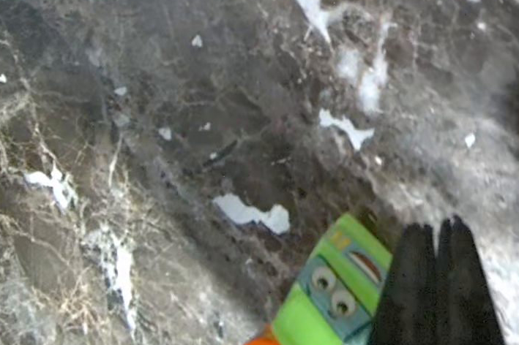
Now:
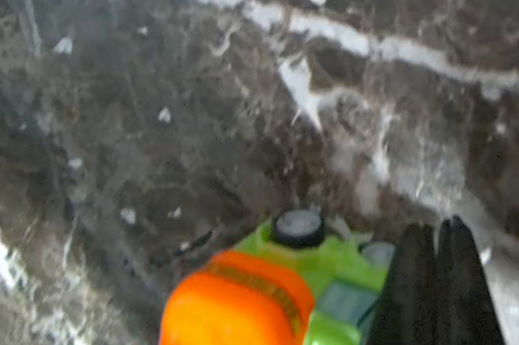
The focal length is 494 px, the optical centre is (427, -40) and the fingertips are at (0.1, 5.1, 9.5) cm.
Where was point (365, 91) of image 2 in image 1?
[367, 4]
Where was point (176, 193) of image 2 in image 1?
[206, 109]
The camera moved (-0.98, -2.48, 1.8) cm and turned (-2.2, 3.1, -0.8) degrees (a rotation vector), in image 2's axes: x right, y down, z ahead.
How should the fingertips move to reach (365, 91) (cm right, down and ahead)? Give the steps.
Same point in image 1: (367, 4)
Lens distortion: small
With the camera's turn undone = (367, 4) rotated by (2.2, -3.1, 0.8) degrees = (339, -16)
Parallax in y = -16 - 91 = -107 px
Pixels from centre = -16 - (-40) = 24 px
Depth = (focal length * move down - pixels from centre * move ahead) / parallax = (494 * (-2.48) - 24 * 1.8) / (-107) = (-1225.12 - 43.2) / (-107) = -1268.32 / (-107) = 11.9 cm
Right of the camera: about -1.5 cm
Down from the camera: about 3.0 cm
Offset = (right, down, depth) - fingertips = (-1.5, 3.0, 11.9) - (0.1, 5.1, 9.5) = (-1.6, -2.1, 2.4) cm
Is that point where the fingertips would close? no
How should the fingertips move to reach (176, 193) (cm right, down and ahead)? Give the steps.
Same point in image 1: (206, 109)
Lens distortion: small
With the camera's turn undone = (206, 109) rotated by (2.2, -3.1, 0.8) degrees = (174, 89)
Parallax in y = 89 - 193 = -104 px
Pixels from centre = 89 - (-40) = 129 px
Depth = (focal length * move down - pixels from centre * move ahead) / parallax = (494 * (-2.48) - 129 * 1.8) / (-104) = (-1225.12 - 232.2) / (-104) = -1457.32 / (-104) = 14.0 cm
Right of the camera: about -7.1 cm
Down from the camera: about 6.2 cm
Offset = (right, down, depth) - fingertips = (-7.1, 6.2, 14.0) - (0.1, 5.1, 9.5) = (-7.2, 1.1, 4.5) cm
Is that point where the fingertips would close? no
